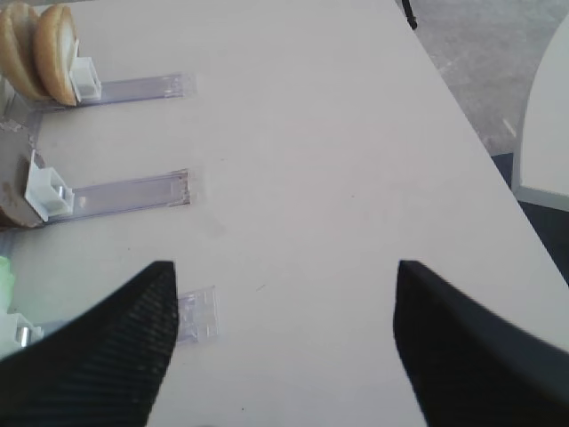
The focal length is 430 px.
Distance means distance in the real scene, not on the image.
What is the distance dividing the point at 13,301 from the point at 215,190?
0.177m

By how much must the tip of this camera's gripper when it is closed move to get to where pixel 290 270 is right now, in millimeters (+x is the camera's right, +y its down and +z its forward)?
(3, 32, 225)

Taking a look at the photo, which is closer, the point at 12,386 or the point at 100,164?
the point at 12,386

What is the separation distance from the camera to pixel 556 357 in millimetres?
72

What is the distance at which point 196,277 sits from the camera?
1.128 ft

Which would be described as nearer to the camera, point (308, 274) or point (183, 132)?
point (308, 274)

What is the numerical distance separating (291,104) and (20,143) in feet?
0.834

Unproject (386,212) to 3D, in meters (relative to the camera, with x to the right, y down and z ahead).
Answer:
(0.088, 0.011, 0.383)

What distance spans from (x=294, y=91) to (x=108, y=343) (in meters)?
0.430

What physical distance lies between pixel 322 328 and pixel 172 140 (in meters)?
0.238

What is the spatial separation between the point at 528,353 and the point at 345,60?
0.483m

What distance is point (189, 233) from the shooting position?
369 millimetres

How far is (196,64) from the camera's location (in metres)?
0.511

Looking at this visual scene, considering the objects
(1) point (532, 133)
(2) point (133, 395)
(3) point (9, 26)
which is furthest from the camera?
(1) point (532, 133)

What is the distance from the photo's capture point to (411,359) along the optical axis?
4.31 inches

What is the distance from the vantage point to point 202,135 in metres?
0.440

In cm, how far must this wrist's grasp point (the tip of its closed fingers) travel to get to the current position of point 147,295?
4.0

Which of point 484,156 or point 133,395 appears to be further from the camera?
point 484,156

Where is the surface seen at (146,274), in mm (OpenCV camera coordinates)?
(-35, 19, 108)

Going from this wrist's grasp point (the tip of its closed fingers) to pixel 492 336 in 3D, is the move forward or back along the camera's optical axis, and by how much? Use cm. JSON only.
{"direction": "back", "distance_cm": 4.3}

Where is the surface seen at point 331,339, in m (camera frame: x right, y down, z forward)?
(0.032, 0.101, 0.314)

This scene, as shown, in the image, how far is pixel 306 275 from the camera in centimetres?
34.5

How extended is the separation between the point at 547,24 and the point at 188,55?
7.041ft

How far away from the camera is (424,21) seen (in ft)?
6.842

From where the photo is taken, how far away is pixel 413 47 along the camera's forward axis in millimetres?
529

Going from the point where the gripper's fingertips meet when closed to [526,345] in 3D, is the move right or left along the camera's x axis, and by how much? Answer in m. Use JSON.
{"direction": "right", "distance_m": 0.042}

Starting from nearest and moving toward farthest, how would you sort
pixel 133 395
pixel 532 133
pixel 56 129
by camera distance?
pixel 133 395 → pixel 56 129 → pixel 532 133
